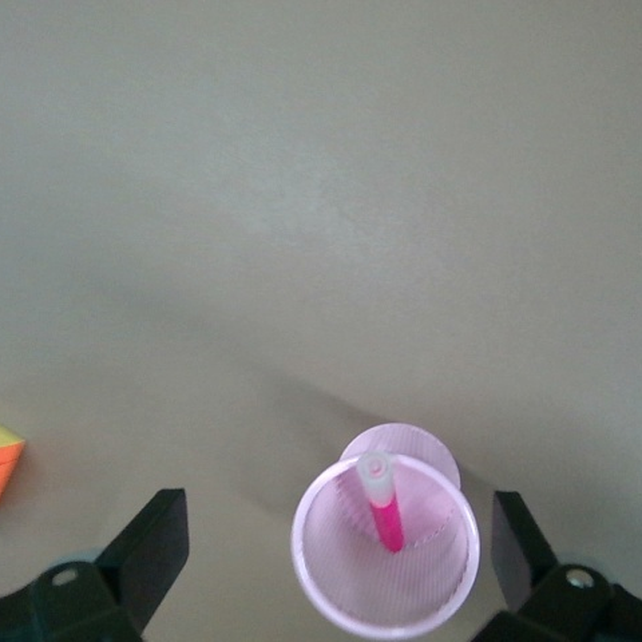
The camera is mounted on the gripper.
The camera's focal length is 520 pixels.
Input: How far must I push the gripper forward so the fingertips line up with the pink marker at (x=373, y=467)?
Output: Approx. 2.8in
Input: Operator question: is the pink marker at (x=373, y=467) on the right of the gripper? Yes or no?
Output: Yes
